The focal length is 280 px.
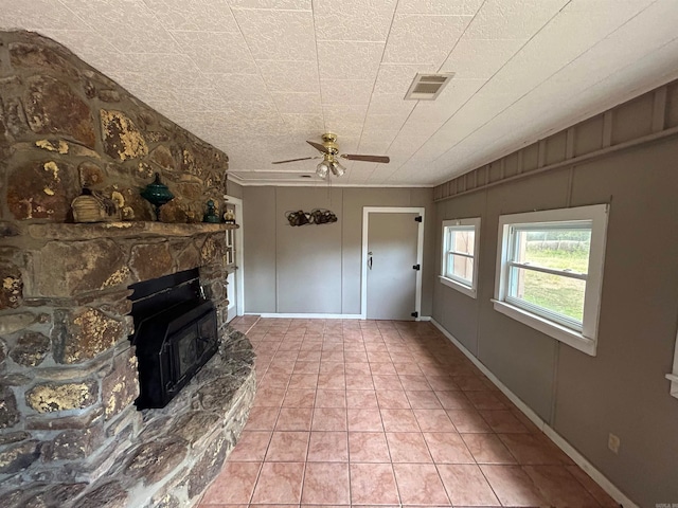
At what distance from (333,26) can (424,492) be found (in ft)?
7.93

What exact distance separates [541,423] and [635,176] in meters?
1.89

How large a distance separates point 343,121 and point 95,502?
230 cm

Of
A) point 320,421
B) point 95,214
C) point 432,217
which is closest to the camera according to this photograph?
point 95,214

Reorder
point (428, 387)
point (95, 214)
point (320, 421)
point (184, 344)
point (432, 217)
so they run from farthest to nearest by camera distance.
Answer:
point (432, 217) > point (428, 387) > point (320, 421) > point (184, 344) > point (95, 214)

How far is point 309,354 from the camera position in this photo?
3533mm

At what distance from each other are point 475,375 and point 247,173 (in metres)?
3.75

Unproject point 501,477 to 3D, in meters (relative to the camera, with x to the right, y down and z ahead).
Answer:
(1.04, 1.43, 1.78)

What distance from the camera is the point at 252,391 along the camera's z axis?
7.81 feet

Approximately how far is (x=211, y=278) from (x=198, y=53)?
1.76 meters

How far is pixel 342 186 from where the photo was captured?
469cm

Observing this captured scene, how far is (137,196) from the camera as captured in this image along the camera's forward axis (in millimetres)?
1566

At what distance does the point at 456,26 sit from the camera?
3.39ft

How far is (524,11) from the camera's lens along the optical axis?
956mm

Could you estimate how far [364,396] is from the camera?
265cm

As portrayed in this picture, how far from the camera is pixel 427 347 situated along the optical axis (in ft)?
12.5

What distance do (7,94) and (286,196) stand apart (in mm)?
3692

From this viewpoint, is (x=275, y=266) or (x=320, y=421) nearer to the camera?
(x=320, y=421)

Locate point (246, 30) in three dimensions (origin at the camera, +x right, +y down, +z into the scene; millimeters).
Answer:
(-350, -846, 1058)

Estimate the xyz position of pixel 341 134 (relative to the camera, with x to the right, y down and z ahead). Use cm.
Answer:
(2, -93, 218)

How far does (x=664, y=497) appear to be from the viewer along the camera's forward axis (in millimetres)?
1393

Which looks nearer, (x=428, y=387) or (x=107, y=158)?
(x=107, y=158)

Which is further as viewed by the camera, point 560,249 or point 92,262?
point 560,249
